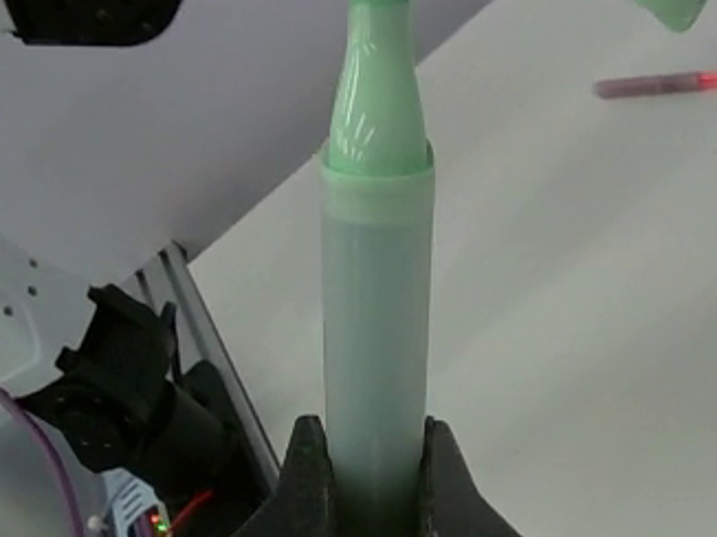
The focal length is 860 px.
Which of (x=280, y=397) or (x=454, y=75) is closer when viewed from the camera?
(x=280, y=397)

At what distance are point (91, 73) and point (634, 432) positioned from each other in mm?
548

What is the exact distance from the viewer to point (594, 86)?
0.617 m

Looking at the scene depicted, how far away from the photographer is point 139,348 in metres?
0.513

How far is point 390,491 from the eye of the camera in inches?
4.64

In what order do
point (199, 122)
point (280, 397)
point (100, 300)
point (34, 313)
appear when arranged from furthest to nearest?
1. point (199, 122)
2. point (280, 397)
3. point (100, 300)
4. point (34, 313)

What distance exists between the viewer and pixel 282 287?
26.95 inches

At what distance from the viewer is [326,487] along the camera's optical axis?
0.363ft

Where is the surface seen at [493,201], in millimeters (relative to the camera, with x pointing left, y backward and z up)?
(-95, -600, 46)

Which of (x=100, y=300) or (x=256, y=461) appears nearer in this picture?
(x=100, y=300)

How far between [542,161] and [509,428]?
21.4 cm

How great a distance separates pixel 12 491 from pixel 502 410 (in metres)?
0.454

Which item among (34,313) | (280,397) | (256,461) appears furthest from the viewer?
(280,397)

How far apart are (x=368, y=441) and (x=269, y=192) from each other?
752mm

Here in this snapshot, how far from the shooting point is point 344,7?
0.799m

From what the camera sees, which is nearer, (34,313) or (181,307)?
(34,313)

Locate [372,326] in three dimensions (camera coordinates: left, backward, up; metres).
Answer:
(-0.002, -0.108, -0.007)

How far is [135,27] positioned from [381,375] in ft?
0.737

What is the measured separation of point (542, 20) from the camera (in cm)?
71.9

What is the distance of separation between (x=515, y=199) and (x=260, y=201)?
0.925ft

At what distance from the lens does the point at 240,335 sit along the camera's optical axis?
67.4 centimetres

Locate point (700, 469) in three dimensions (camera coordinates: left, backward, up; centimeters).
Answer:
(-15.9, -38.6, -9.3)

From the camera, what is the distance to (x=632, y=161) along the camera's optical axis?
1.794 feet
